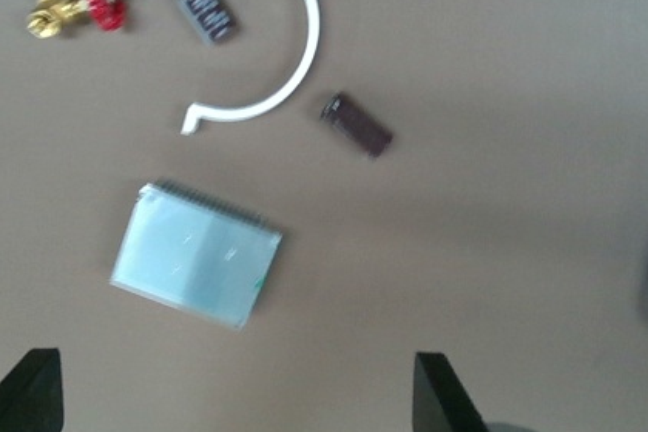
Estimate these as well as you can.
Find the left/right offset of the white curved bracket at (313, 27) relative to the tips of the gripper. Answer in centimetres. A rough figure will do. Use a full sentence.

The side offset from the fingertips to the white curved bracket at (313, 27) works out to 4 centimetres to the right.

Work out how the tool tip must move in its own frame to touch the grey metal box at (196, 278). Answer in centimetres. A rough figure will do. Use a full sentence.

The TCP reaches the grey metal box at (196, 278) after a tool-frame translation of 6 centimetres to the left, 8 centimetres down and 38 centimetres forward.

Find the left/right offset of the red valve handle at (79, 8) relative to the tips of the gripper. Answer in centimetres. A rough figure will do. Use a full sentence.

The side offset from the fingertips to the red valve handle at (79, 8) works out to 16 centimetres to the left.

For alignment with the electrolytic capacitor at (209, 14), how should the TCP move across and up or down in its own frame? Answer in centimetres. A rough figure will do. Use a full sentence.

Aligning the claw with the electrolytic capacitor at (209, 14) in gripper coordinates takes 5 centimetres to the left and 15 centimetres up.

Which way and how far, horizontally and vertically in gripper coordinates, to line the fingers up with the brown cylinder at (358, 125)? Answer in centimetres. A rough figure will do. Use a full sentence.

The sideways and vertical offset from the gripper's axis to the brown cylinder at (358, 125) is 8 centimetres to the right and 6 centimetres up.

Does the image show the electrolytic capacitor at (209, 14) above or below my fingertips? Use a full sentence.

In the image, the electrolytic capacitor at (209, 14) is above the fingertips.

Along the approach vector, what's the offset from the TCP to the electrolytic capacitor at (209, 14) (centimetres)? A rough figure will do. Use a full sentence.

The axial distance from the jaws to the electrolytic capacitor at (209, 14) is 35 centimetres.

